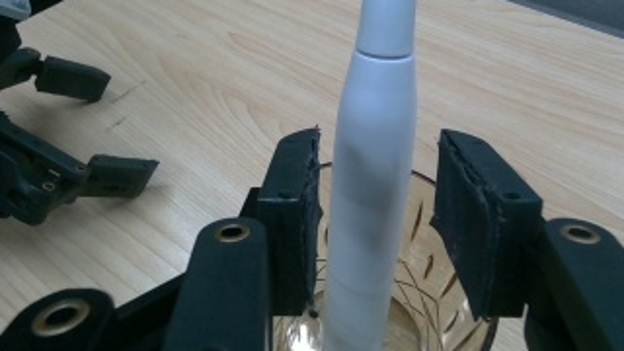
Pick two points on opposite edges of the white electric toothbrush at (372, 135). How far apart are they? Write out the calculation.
Actual size ≈ 1.7 cm
Opposite edges: (336, 132), (411, 140)
Apparent size = √((411 - 336)² + (140 - 132)²) = 75 px
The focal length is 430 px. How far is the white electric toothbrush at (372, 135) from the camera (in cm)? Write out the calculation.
Depth = focal length · actual size / apparent size = 430 · 1.7 / 75 = 9.7 cm
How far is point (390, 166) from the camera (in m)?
0.096
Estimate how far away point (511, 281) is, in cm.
7.4
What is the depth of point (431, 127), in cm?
28.9
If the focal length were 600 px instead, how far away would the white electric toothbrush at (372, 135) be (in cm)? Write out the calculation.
Depth = focal length · actual size / apparent size = 600 · 1.7 / 75 = 13.6 cm
